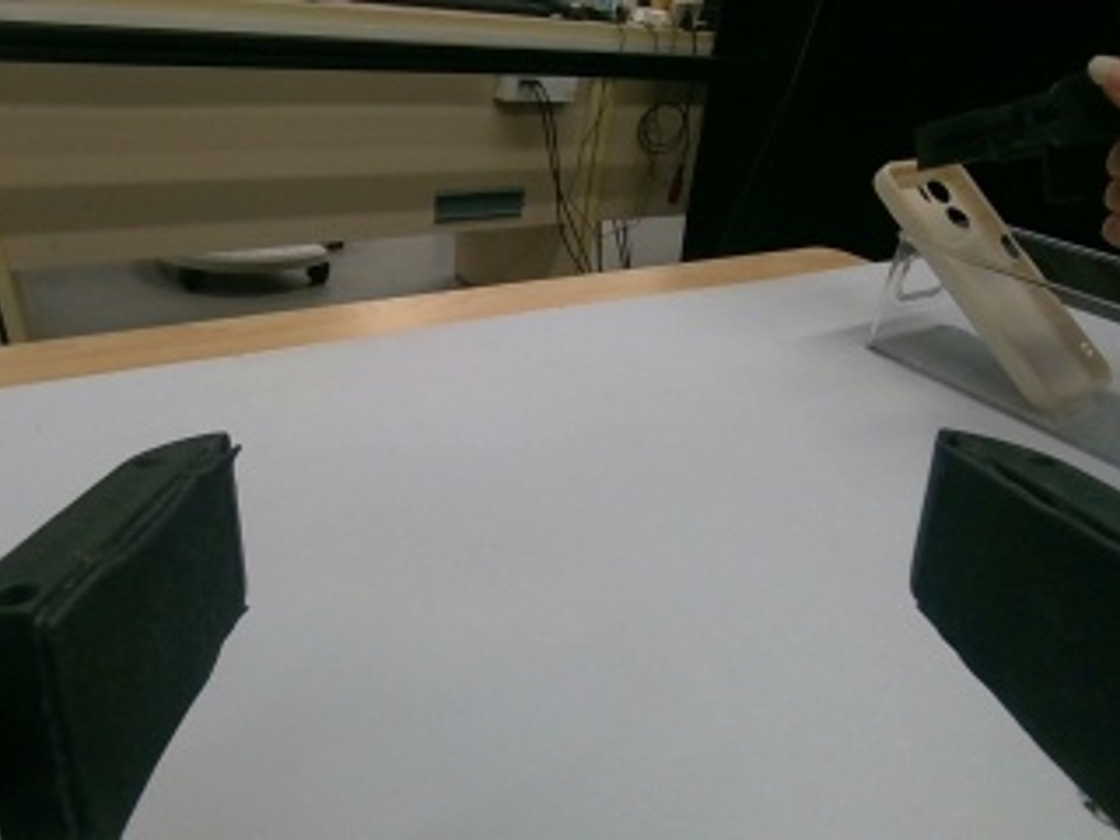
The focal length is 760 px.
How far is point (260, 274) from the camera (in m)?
2.145
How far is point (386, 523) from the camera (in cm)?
28.6
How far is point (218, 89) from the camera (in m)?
1.262
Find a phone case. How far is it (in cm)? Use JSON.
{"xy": [1041, 348], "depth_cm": 40.5}
